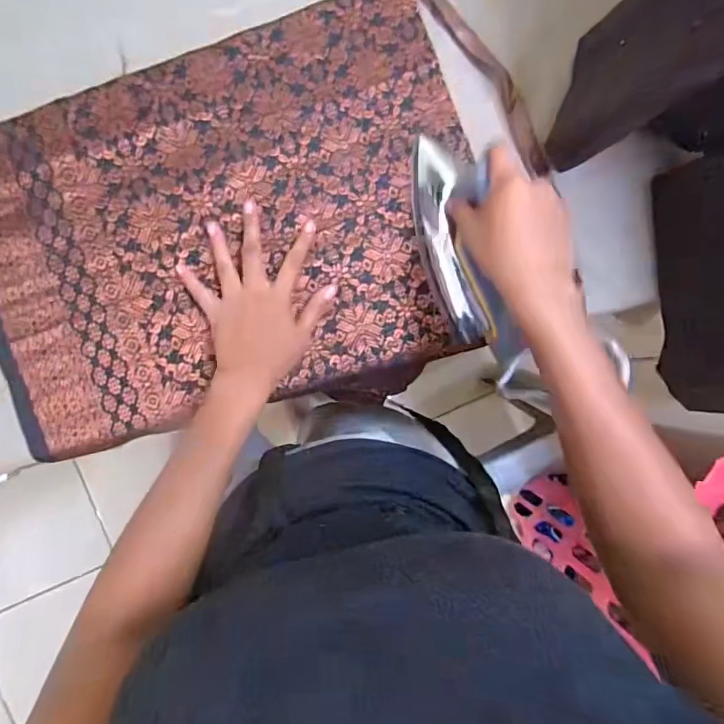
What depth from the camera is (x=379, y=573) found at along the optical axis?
0.263 m

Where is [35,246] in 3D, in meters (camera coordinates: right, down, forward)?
(-0.311, -0.110, 0.421)

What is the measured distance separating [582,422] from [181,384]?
339 millimetres

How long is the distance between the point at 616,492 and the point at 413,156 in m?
0.337

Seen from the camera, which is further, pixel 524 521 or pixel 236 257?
pixel 524 521

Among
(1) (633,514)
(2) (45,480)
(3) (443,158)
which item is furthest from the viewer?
(2) (45,480)

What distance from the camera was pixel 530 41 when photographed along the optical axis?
1.696 ft

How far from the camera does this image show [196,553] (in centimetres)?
35.2

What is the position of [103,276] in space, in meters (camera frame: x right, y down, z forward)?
(-0.250, -0.083, 0.436)

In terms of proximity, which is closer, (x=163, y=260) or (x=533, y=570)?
(x=533, y=570)

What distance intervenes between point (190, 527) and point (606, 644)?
0.861ft

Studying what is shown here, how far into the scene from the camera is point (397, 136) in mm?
482

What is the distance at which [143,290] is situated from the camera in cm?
44.2

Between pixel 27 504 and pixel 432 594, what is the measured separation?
182.8 centimetres

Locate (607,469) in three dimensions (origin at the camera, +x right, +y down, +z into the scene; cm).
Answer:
(15.9, 6.9, 35.0)

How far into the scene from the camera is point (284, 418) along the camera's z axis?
1.267m

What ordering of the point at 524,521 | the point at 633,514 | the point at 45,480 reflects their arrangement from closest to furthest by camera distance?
the point at 633,514 → the point at 524,521 → the point at 45,480

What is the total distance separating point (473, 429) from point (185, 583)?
0.782m

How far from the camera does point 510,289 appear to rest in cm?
38.4

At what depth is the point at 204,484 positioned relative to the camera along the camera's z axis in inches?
14.71

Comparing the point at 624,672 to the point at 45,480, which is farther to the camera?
the point at 45,480

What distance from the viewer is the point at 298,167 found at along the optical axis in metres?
0.464

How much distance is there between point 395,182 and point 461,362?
0.901 meters
